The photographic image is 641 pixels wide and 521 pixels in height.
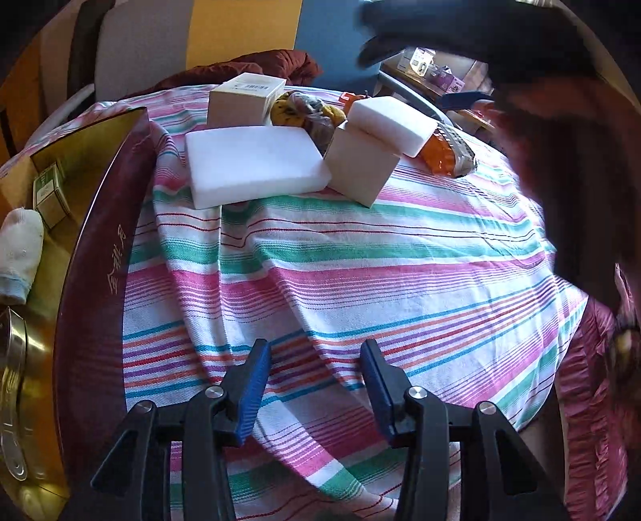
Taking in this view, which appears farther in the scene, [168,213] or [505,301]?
[505,301]

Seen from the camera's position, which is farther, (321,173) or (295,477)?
(321,173)

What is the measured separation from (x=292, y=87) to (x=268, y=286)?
1.292ft

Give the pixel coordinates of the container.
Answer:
(100, 224)

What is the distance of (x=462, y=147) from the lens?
0.790 feet

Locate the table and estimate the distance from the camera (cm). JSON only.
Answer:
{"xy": [360, 280], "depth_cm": 14.9}

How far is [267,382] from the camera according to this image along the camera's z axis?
0.357 ft

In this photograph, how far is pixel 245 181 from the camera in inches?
5.31

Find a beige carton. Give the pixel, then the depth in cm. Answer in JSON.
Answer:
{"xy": [244, 100], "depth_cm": 15.3}

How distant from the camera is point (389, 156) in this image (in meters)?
0.155

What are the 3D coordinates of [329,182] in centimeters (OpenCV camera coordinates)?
(1.1, -7.6, 18.2)

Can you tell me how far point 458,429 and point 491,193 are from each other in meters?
0.404

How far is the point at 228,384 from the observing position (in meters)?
0.081

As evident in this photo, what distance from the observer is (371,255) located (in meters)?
0.163

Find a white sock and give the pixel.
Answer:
(20, 249)

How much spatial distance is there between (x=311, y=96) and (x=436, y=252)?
174mm

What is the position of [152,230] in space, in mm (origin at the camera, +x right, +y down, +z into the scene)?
(-106, -32, 133)

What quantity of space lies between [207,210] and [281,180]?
0.050m

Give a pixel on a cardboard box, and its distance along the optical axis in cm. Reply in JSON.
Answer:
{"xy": [360, 168], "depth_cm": 16.7}

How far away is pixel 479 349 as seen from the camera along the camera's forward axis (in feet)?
0.477

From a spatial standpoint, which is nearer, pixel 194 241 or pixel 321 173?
pixel 194 241

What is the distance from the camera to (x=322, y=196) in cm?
18.2

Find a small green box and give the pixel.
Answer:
[48, 196]
